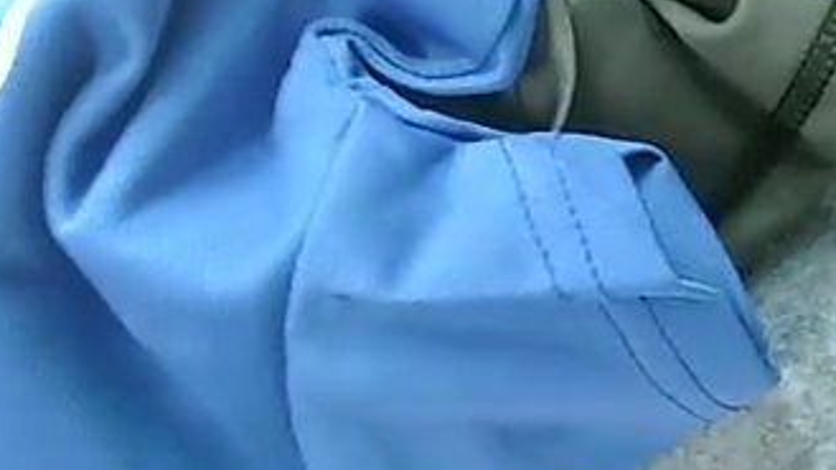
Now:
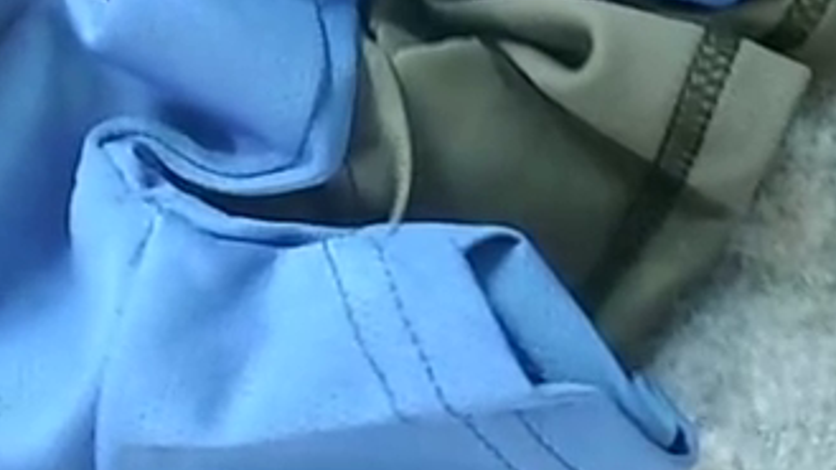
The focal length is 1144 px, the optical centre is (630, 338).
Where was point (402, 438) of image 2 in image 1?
[554, 313]
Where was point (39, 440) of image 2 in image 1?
[246, 278]
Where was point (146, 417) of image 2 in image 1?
[338, 270]
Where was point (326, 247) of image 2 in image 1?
[502, 143]
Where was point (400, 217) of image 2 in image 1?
[560, 128]
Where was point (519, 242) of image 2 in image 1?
[662, 160]
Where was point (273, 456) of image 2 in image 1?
[440, 316]
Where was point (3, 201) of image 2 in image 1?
[231, 76]
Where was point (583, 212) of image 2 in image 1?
[706, 149]
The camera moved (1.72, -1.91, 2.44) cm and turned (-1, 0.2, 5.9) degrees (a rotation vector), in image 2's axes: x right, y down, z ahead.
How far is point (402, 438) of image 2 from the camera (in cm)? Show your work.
Match in image 1: (554, 313)
Lens distortion: small
With the camera's turn undone = (554, 313) rotated by (1, -0.2, -5.9) degrees = (547, 301)
Disparity in x = 547 - 402 = 145 px
Pixels from centre = 547 - 630 = -83 px
Depth = (focal length · move right - pixels from centre · move ahead) / disparity = (1144 · 1.72 - (-83) · 2.44) / 145 = (1967.68 - (-202.52)) / 145 = 2170.2 / 145 = 15.0 cm
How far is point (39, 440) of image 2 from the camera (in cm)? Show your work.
Match in image 1: (246, 278)
Lens distortion: small
With the camera's turn undone = (246, 278) rotated by (1, -0.2, -5.9) degrees = (236, 298)
Disparity in x = 236 - 39 = 197 px
Pixels from centre = 236 - 630 = -394 px
Depth = (focal length · move right - pixels from centre · move ahead) / disparity = (1144 · 1.72 - (-394) · 2.44) / 197 = (1967.68 - (-961.36)) / 197 = 2929.04 / 197 = 14.9 cm
